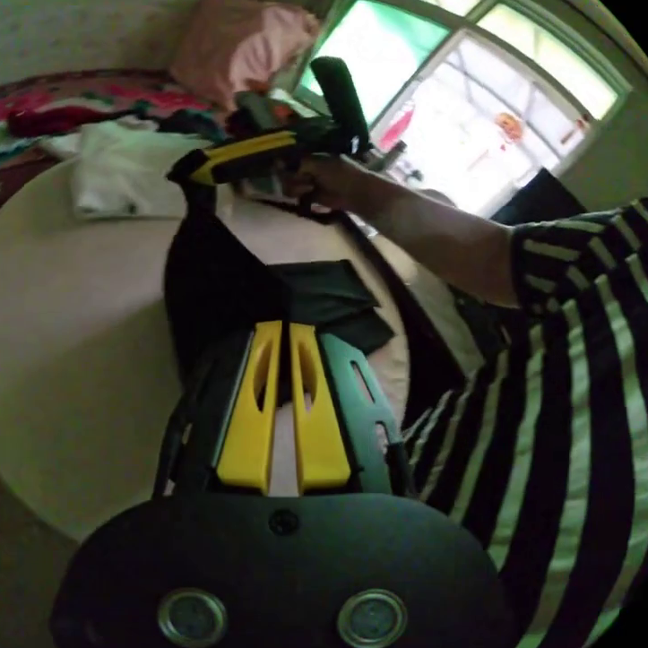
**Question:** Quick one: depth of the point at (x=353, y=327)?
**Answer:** approximately 0.593 meters

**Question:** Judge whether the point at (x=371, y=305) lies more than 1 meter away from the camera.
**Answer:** nope

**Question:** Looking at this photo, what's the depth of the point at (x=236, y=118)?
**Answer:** approximately 0.557 meters

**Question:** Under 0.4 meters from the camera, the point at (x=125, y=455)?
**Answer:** yep

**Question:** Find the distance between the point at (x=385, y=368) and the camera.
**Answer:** approximately 0.605 meters

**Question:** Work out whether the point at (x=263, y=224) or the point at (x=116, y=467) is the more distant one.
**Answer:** the point at (x=263, y=224)

